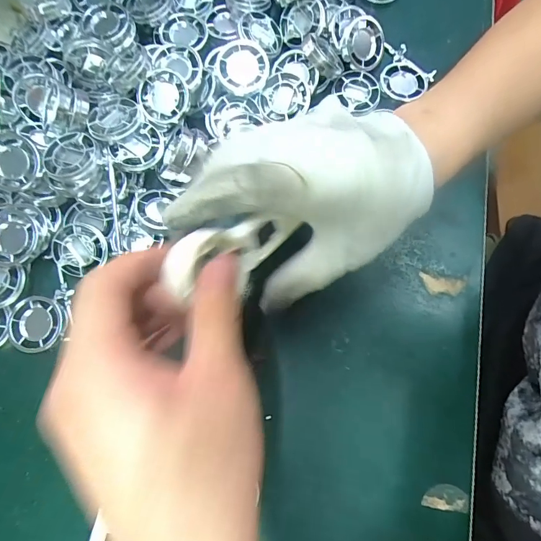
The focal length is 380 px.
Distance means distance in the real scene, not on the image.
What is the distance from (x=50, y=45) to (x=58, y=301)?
211 mm

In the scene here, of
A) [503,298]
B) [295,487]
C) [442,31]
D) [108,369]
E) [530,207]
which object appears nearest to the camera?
[108,369]

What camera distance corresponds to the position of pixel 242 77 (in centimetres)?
28.1

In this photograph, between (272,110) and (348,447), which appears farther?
(272,110)

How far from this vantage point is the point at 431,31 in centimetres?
34.0

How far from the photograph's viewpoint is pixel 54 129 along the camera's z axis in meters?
0.276

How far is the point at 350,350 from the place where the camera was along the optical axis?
10.85 inches

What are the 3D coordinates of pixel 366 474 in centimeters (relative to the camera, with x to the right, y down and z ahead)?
(6.5, 13.9, 25.6)

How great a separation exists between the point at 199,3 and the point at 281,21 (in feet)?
0.240

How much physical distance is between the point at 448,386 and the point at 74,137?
1.049 ft

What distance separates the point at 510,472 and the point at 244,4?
0.414 metres

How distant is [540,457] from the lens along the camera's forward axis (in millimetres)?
240

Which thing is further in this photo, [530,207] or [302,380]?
[530,207]

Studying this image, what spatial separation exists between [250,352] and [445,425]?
0.475ft

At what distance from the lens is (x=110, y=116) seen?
27.5 cm

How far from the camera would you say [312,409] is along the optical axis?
26.7 centimetres

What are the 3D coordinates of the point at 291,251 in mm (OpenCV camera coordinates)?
(12, -11, 221)

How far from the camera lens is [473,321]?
28.0 cm

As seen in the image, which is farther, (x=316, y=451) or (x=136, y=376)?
(x=316, y=451)

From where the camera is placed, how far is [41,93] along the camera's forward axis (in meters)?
0.292

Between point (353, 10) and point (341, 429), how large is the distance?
33.0 centimetres

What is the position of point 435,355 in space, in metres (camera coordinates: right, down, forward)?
(0.120, 0.062, 0.276)

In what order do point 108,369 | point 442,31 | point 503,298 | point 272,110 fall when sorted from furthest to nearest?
point 503,298, point 442,31, point 272,110, point 108,369
